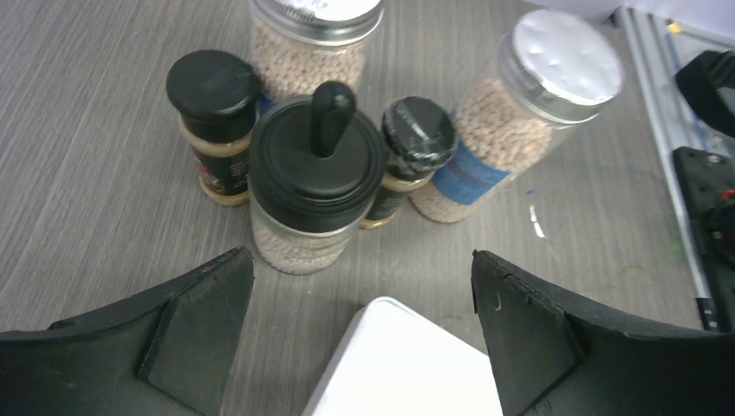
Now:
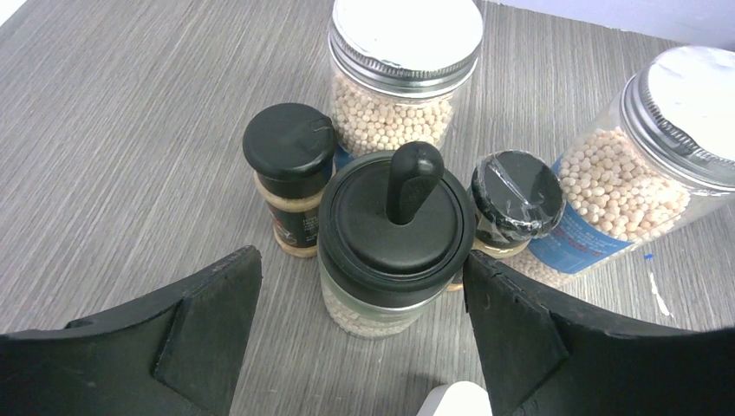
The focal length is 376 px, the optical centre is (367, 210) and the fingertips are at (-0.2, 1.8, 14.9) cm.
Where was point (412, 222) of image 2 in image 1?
[333, 155]
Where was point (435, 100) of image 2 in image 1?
[348, 49]
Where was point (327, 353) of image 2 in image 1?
[260, 290]
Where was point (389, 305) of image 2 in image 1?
[316, 230]
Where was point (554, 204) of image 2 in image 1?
[448, 139]
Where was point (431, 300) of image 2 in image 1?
[353, 227]
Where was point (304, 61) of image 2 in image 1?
[217, 13]
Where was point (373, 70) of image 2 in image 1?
[290, 18]
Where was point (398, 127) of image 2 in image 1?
[316, 74]
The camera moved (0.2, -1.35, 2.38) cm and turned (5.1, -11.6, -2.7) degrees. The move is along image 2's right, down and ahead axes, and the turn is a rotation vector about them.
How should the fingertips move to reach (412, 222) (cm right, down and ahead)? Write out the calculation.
In image 1: (333, 155)
Lens distortion: small
Without the rotation = (333, 155) rotated by (-5.1, 11.6, 2.7) degrees = (411, 189)
Disparity in y = 189 - 222 = -33 px
Pixels from centre = 189 - 210 = -21 px
Depth = (focal length * move down - pixels from centre * move ahead) / disparity = (376 * (-1.35) - (-21) * 2.38) / (-33) = (-507.6 - (-49.98)) / (-33) = -457.62 / (-33) = 13.9 cm
Right of the camera = (x - centre x) * depth / focal length = (412 - 367) * 13.9 / 376 = 1.7 cm
Down from the camera = (y - centre y) * depth / focal length = (222 - 210) * 13.9 / 376 = 0.4 cm
From the fingertips = (right, down, depth) - fingertips = (1.7, 0.4, 13.9) - (-0.2, 1.8, 14.9) = (1.9, -1.4, -1.0) cm
Between the fingers? maybe
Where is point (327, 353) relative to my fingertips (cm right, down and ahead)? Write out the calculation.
In image 1: (260, 290)
Lens distortion: small
Without the rotation = (260, 290) rotated by (-5.1, 11.6, 2.7) degrees = (333, 319)
Disparity in y = 319 - 353 = -34 px
Pixels from centre = 319 - 210 = 109 px
Depth = (focal length * move down - pixels from centre * move ahead) / disparity = (376 * (-1.35) - 109 * 2.38) / (-34) = (-507.6 - 259.42) / (-34) = -767.02 / (-34) = 22.6 cm
Right of the camera = (x - centre x) * depth / focal length = (327 - 367) * 22.6 / 376 = -2.4 cm
Down from the camera = (y - centre y) * depth / focal length = (353 - 210) * 22.6 / 376 = 8.6 cm
From the fingertips = (right, down, depth) - fingertips = (-2.4, 8.6, 22.6) - (-0.2, 1.8, 14.9) = (-2.2, 6.8, 7.7) cm
Between the fingers? no
